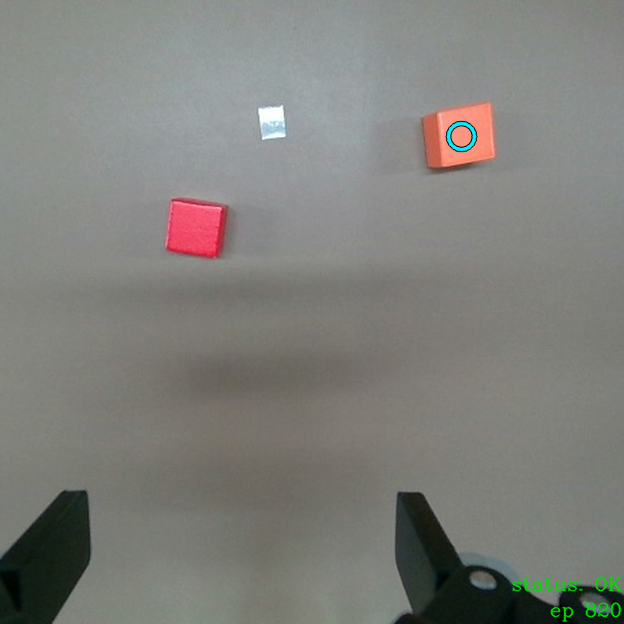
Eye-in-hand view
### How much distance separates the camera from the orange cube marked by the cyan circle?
About 0.464 m.

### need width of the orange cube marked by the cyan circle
Close to 0.063 m.

